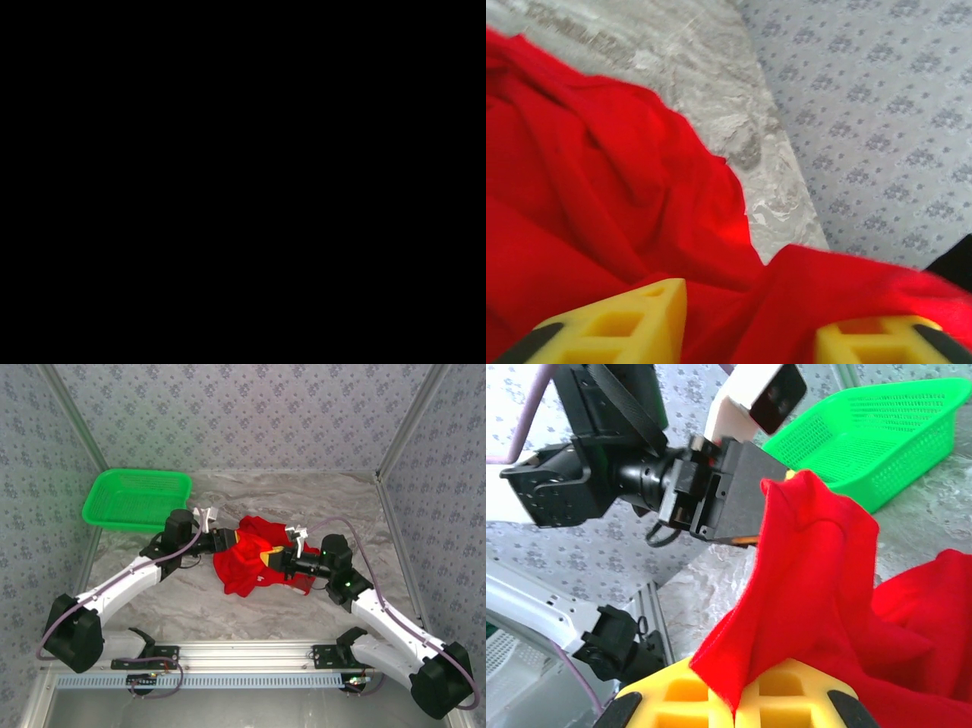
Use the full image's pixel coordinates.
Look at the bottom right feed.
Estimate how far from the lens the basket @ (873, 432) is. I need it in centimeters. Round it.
64 centimeters
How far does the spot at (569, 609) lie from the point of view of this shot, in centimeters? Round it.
41 centimeters
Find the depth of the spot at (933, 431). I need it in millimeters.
421 millimeters
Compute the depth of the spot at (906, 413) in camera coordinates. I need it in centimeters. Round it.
54 centimeters
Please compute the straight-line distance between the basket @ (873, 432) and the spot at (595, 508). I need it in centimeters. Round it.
62 centimeters
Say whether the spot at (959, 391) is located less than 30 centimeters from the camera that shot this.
no
